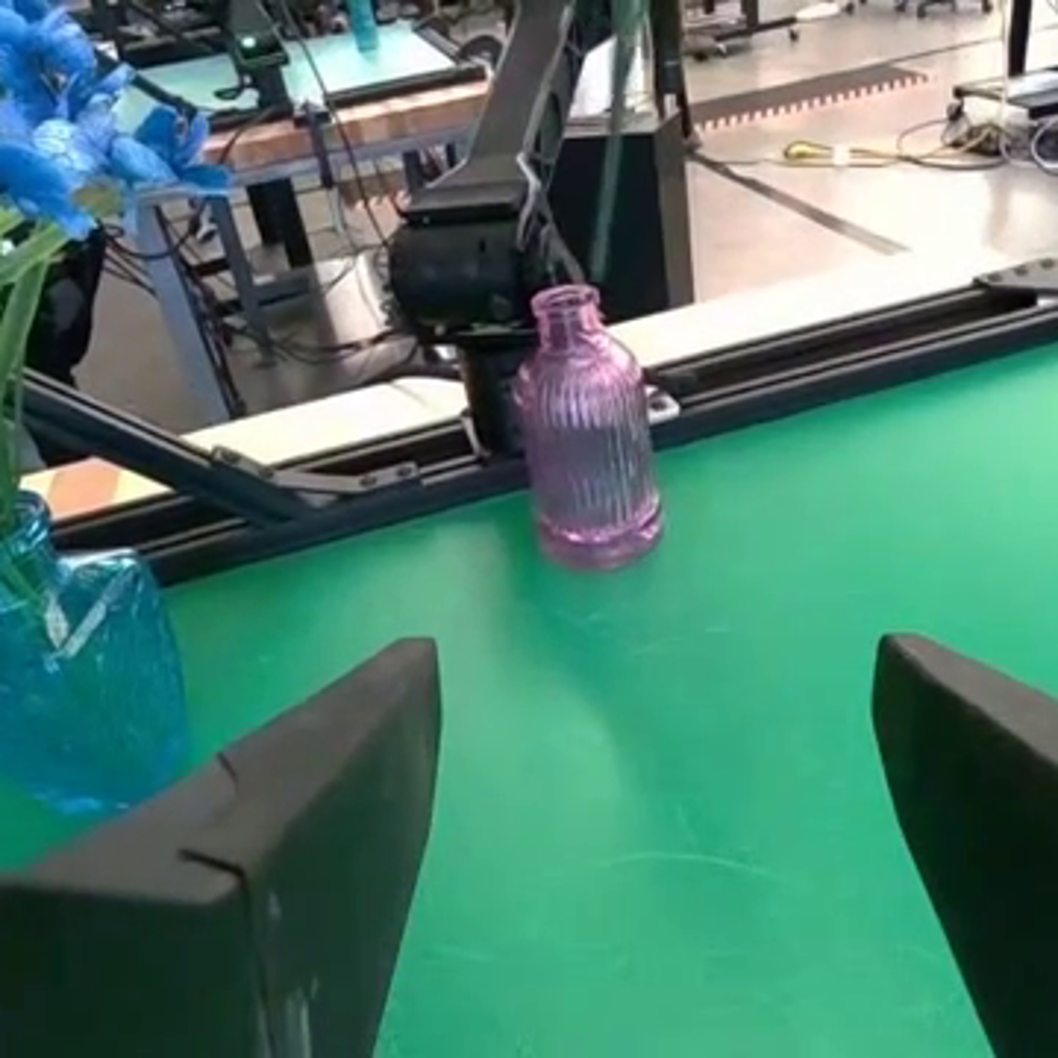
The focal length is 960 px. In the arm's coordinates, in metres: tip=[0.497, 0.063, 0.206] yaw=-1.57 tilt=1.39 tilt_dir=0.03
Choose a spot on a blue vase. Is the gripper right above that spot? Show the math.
Blue vase: pixel (66, 674)
Spot straight below the gripper: below the picture
Offset right in the picture ≈ -0.206 m
Offset up in the picture ≈ 0.172 m
Picture right, in the arm's axes = (cos(yaw), sin(yaw)) = (cos(-1.57), sin(-1.57)) = (0.001, -1.000)
Picture up, in the arm's axes = (-sin(yaw), cos(yaw)) = (1.000, 0.001)
Move = offset right × picture right + offset up × picture up = -0.206 × (0.001, -1.000) + 0.172 × (1.000, 0.001) = (0.172, 0.206) m
Target = tip + move = (0.497, 0.063) + (0.172, 0.206) = (0.669, 0.269) m
Distance to move = √(0.172² + 0.206²) = 0.268 m
Lined up (within 0.02 m)? 0.268 ≥ 0.02, so no
